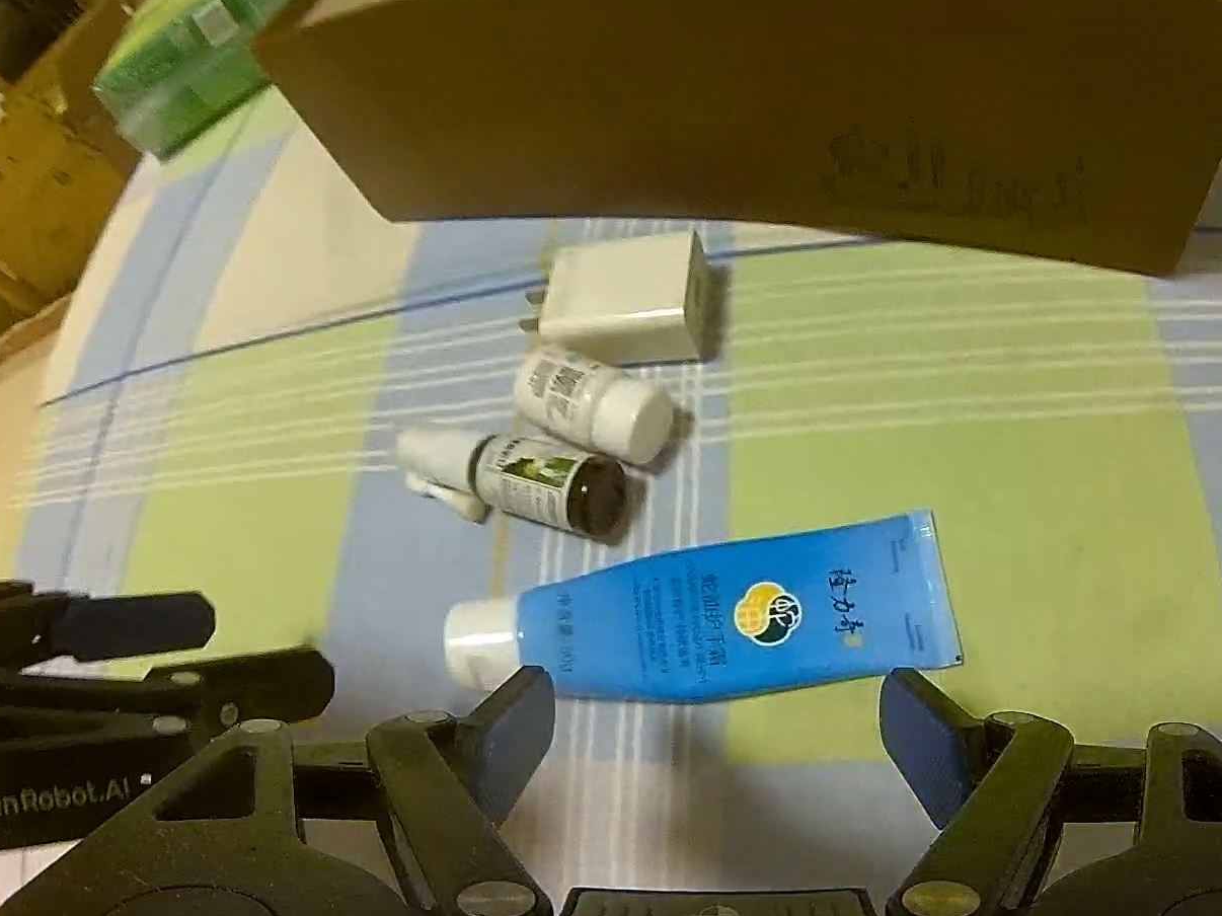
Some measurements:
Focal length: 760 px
Camera-to-dark spray bottle at <537, 487> range? Use centimetres. 22.0 centimeters.
Which object, the open brown box at <771, 112> or the green pack at <233, 36>, has more distance to the camera? The green pack.
Report the longest visible dimension of the blue tube at <720, 625>. Use centimetres. 12.0 centimeters.
Hey, how wide's the blue tube at <720, 625>? Use centimetres. 4.3 centimeters.
What's the grasp width for the small white bottle at <594, 405>? Use centimetres. 2.7 centimeters.
